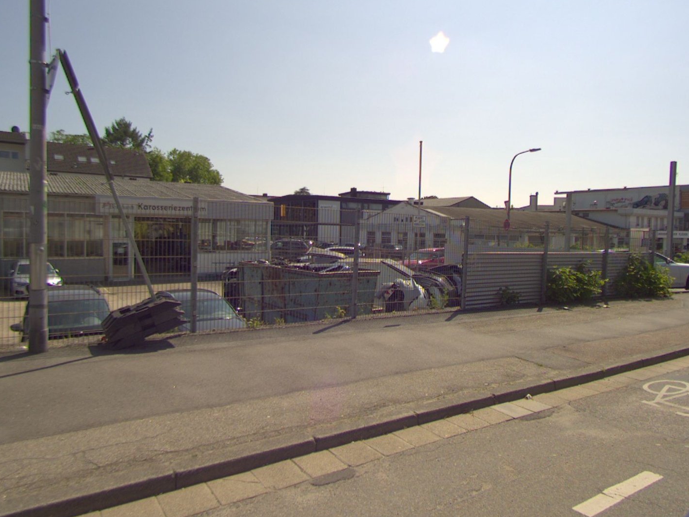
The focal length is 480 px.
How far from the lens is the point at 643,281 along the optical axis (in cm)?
1251

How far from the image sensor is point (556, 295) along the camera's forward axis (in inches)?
411

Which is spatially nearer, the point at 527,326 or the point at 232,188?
the point at 527,326

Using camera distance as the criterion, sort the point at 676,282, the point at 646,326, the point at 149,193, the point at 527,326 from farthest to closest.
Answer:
the point at 149,193
the point at 676,282
the point at 646,326
the point at 527,326

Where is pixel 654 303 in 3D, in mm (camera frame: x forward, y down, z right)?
(11098, 968, 7011)

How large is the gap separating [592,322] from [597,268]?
346cm

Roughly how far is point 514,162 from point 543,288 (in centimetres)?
1441

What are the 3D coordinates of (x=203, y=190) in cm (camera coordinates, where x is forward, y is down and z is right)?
(3397, -463, -1002)

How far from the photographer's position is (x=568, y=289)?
1071 cm

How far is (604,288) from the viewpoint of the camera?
11.7 meters

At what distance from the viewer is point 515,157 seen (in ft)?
75.9

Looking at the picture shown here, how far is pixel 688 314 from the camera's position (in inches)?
393

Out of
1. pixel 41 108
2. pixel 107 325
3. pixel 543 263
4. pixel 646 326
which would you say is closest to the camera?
pixel 41 108

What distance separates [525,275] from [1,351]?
12.2m

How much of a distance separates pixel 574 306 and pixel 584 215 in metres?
68.8

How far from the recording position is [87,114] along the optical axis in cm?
510

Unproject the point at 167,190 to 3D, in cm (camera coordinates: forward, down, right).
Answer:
(3161, -433, -1165)

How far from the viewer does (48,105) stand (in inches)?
206

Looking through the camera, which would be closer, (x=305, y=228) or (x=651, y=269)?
(x=305, y=228)

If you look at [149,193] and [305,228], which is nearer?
[305,228]

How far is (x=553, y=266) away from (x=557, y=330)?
3.17 m

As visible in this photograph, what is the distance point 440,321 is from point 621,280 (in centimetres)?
716

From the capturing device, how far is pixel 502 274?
9547mm
